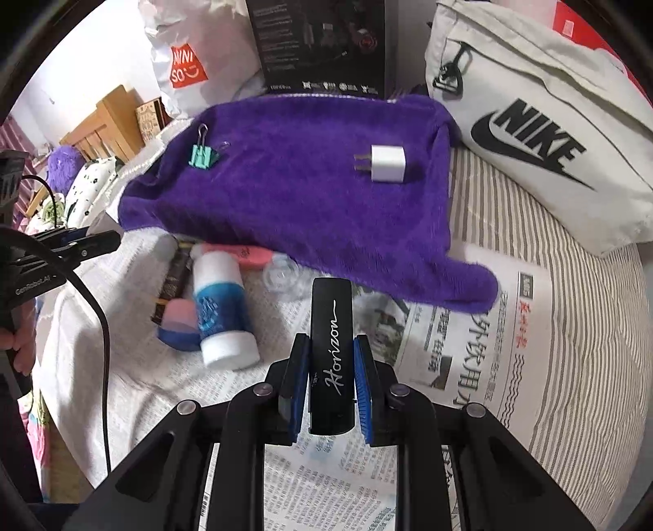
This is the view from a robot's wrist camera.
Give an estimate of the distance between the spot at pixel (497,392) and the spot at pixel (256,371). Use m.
0.161
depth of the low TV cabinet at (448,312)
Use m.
Not visible
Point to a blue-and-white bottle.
(223,315)
